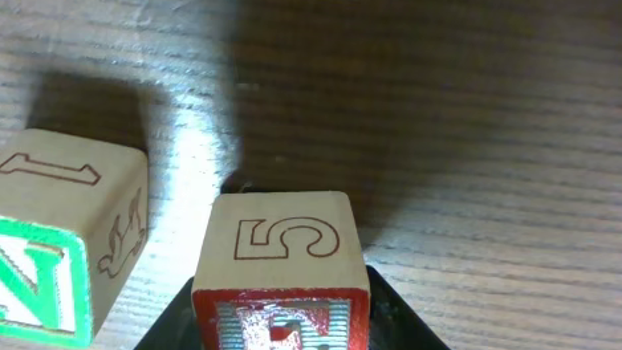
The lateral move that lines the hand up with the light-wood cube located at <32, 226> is 4.0 centimetres left.
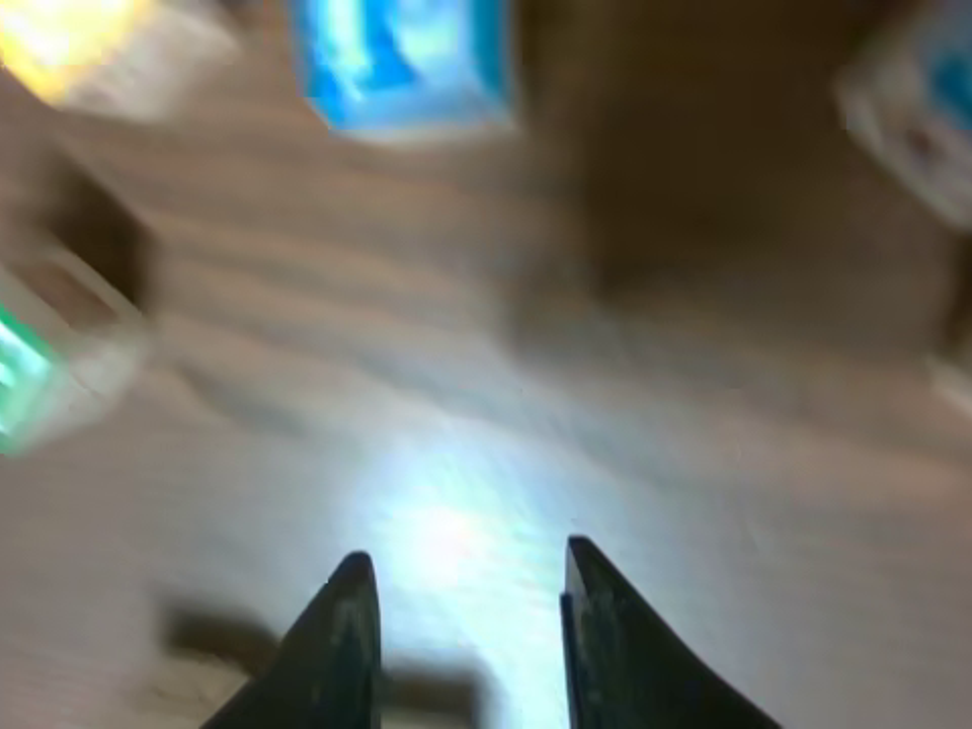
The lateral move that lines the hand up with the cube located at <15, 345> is 8.5 centimetres left.
